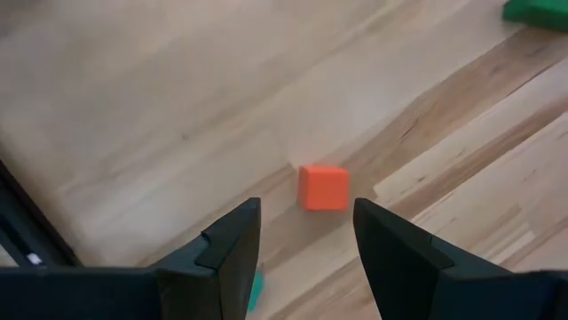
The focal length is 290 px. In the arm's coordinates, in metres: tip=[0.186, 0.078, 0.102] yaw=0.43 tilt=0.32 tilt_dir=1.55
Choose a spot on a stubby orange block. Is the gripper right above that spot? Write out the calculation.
Stubby orange block: pixel (322, 188)
Where the gripper would land: (278, 178)
Error right in the picture ≈ 0.027 m
Error up in the picture ≈ -0.004 m
Picture right, in the arm's axes = (cos(yaw), sin(yaw)) = (cos(0.43), sin(0.43)) = (0.909, 0.417)
Picture up, in the arm's axes = (-sin(yaw), cos(yaw)) = (-0.417, 0.909)
Move = error right × picture right + error up × picture up = 0.027 × (0.909, 0.417) + (-0.004) × (-0.417, 0.909) = (0.026, 0.008) m
Goal = tip + move = (0.186, 0.078) + (0.026, 0.008) = (0.212, 0.086) m
Length of the move = √(0.026² + 0.008²) = 0.027 m
Lined up (within 0.02 m)? 0.027 ≥ 0.02, so no
